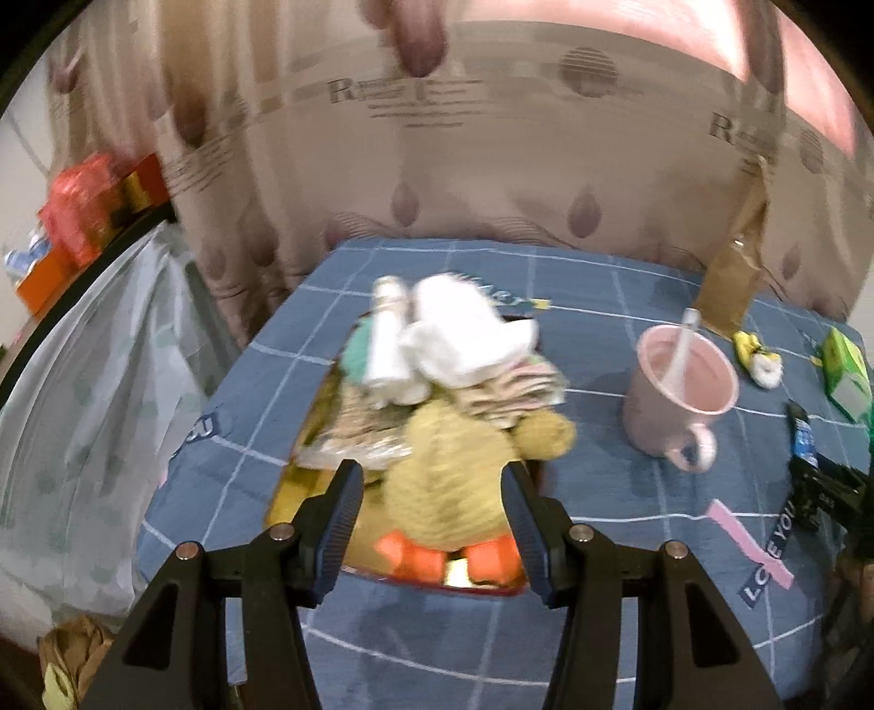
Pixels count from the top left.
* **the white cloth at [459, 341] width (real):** 7.0 cm
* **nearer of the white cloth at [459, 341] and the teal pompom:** the white cloth
